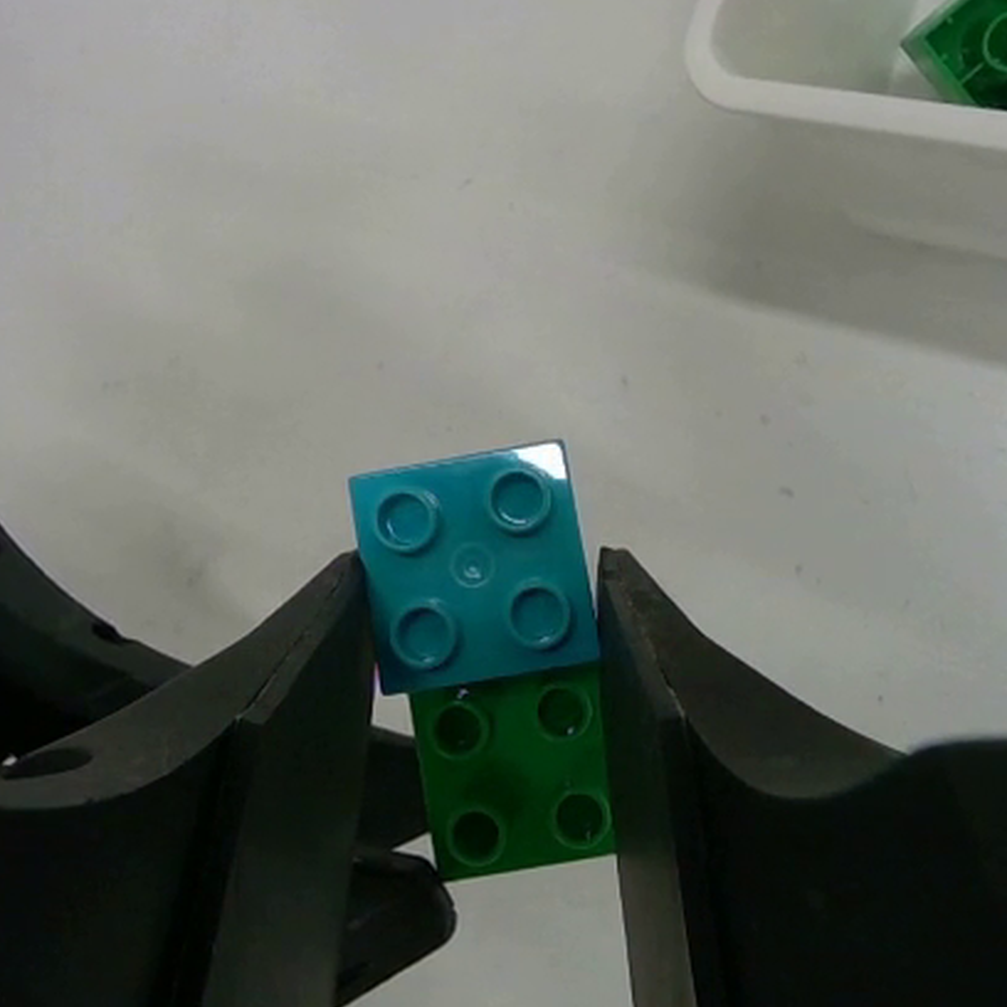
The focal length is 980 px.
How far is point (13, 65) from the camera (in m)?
0.465
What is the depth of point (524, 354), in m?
0.306
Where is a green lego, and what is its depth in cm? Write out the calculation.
Position in the image: (509, 746)
Opposite edges: (502, 679), (532, 864)
Size in pixels = √((532 − 502)² + (864 − 679)²) = 187 px
True size ≈ 2.8 cm
Distance from the camera = focal length × true size ÷ size in pixels = 980 × 2.8 ÷ 187 = 14.7 cm
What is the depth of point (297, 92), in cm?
37.1
